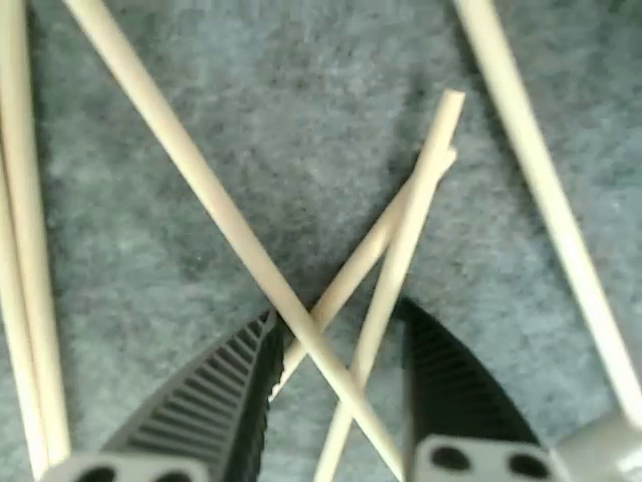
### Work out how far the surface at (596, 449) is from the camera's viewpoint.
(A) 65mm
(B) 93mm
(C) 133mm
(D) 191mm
C

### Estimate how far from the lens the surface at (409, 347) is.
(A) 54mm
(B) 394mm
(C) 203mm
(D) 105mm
D

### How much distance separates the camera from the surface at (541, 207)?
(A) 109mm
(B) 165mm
A

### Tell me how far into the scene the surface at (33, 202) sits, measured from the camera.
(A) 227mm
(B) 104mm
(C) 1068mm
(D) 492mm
B

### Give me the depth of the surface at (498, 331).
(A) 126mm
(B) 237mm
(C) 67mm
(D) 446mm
A

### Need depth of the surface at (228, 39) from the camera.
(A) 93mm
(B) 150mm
A

